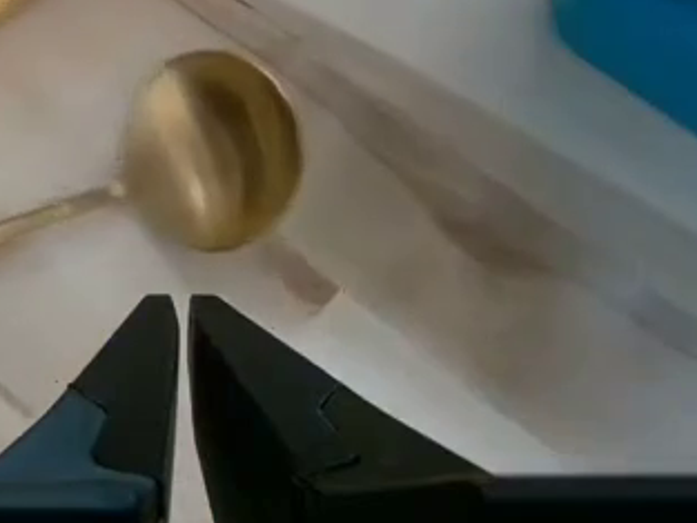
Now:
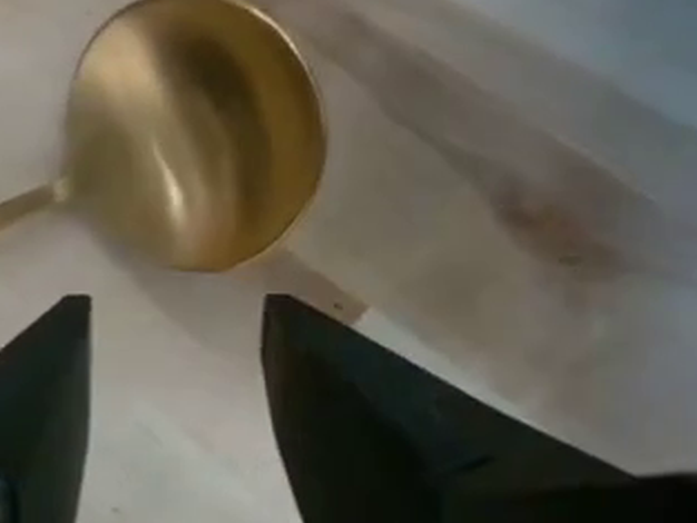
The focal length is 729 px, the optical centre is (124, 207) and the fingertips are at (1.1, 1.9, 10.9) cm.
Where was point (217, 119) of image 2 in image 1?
[230, 143]
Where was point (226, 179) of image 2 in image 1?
[234, 184]
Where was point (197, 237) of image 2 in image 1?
[213, 227]
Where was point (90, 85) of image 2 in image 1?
[143, 116]
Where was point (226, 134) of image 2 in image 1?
[236, 154]
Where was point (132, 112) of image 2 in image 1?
[172, 136]
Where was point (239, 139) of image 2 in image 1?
[245, 157]
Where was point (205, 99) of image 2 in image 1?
[223, 128]
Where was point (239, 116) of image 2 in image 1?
[245, 141]
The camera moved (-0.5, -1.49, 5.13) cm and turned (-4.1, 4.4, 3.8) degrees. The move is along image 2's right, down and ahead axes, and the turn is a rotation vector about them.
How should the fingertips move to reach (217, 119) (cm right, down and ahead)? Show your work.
Match in image 1: (230, 143)
Lens distortion: small
Without the rotation = (230, 143) rotated by (4.1, -4.4, -3.8) degrees = (168, 86)
Parallax in x = 168 - 217 = -49 px
Pixels from centre = 168 - 124 = 44 px
Depth = (focal length * move right - pixels from centre * move ahead) / parallax = (729 * (-0.5) - 44 * 5.13) / (-49) = (-364.5 - 225.72) / (-49) = -590.22 / (-49) = 12.0 cm
Right of the camera = (x - centre x) * depth / focal length = (217 - 124) * 12.0 / 729 = 1.5 cm
Down from the camera = (y - centre y) * depth / focal length = (119 - 207) * 12.0 / 729 = -1.4 cm
Offset = (right, down, depth) - fingertips = (1.5, -1.4, 12.0) - (1.1, 1.9, 10.9) = (0.4, -3.3, 1.1) cm
Is that point where the fingertips would close? no
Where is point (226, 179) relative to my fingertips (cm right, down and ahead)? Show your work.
Match in image 1: (234, 184)
Lens distortion: small
Without the rotation = (234, 184) rotated by (4.1, -4.4, -3.8) degrees = (174, 127)
Parallax in x = 174 - 226 = -52 px
Pixels from centre = 174 - 124 = 50 px
Depth = (focal length * move right - pixels from centre * move ahead) / parallax = (729 * (-0.5) - 50 * 5.13) / (-52) = (-364.5 - 256.5) / (-52) = -621 / (-52) = 11.9 cm
Right of the camera = (x - centre x) * depth / focal length = (226 - 124) * 11.9 / 729 = 1.7 cm
Down from the camera = (y - centre y) * depth / focal length = (179 - 207) * 11.9 / 729 = -0.5 cm
Offset = (right, down, depth) - fingertips = (1.7, -0.5, 11.9) - (1.1, 1.9, 10.9) = (0.6, -2.4, 1.0) cm
Is that point where the fingertips would close? no
